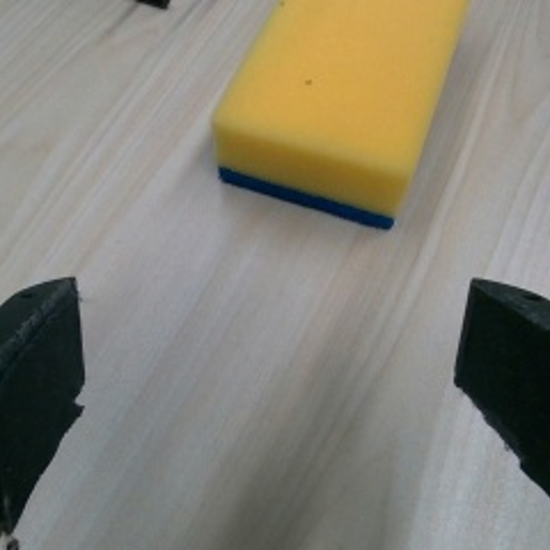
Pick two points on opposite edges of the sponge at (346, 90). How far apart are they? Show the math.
Real size ≈ 6.6 cm
Opposite edges: (247, 59), (430, 118)
Size in pixels = √((430 − 247)² + (118 − 59)²) = 192 px
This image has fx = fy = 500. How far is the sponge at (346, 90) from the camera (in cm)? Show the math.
Distance from the camera = focal length × real size / size in pixels = 500 × 6.6 / 192 = 17.2 cm
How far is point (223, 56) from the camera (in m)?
0.225
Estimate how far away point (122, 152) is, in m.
0.206
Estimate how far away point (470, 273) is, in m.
0.169
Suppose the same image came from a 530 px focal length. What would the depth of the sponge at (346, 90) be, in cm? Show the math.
Distance from the camera = focal length × real size / size in pixels = 530 × 6.6 / 192 = 18.2 cm
